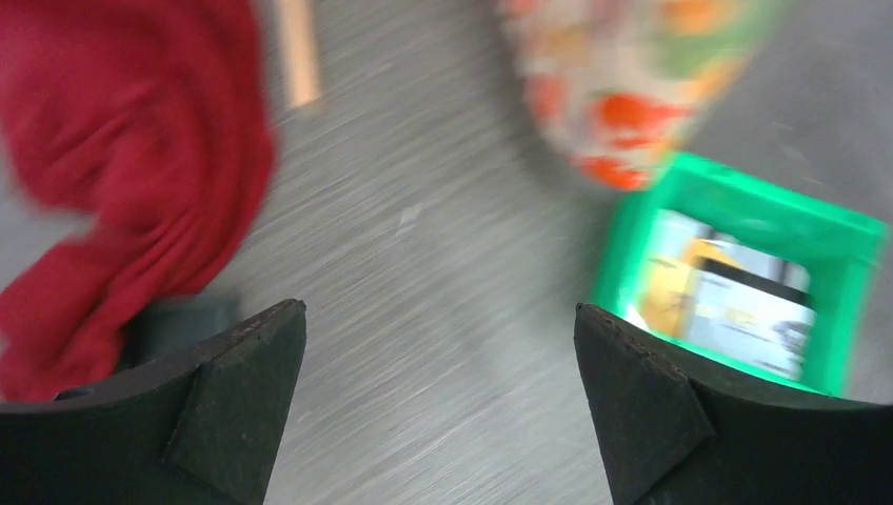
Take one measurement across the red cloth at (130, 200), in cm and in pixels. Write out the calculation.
Actual span ≈ 14.9 cm
Endpoints: (37, 200), (261, 200)
Apparent span = 261 − 37 = 224 px
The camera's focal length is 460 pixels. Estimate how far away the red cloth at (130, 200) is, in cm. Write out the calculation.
Depth = focal length × actual span ÷ apparent span = 460 × 14.9 ÷ 224 = 30.6 cm
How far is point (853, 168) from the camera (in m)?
0.360
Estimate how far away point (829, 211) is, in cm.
27.2
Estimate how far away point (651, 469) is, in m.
0.093
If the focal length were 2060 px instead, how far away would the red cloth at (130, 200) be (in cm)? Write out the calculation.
Depth = focal length × actual span ÷ apparent span = 2060 × 14.9 ÷ 224 = 137.0 cm
